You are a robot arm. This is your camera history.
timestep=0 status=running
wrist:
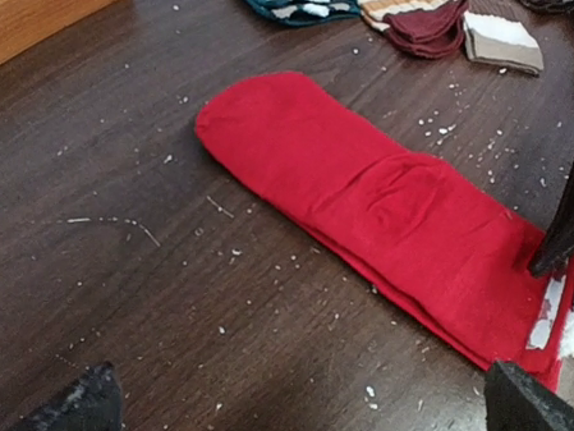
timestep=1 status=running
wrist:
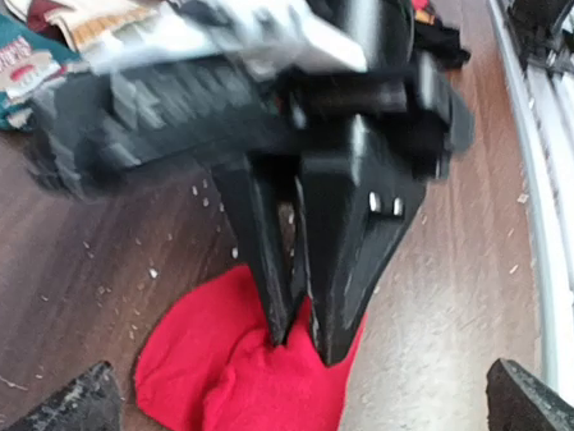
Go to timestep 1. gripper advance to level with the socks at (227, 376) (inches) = 1.4
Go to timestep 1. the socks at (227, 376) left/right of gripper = left
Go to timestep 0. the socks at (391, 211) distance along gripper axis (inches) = 4.8
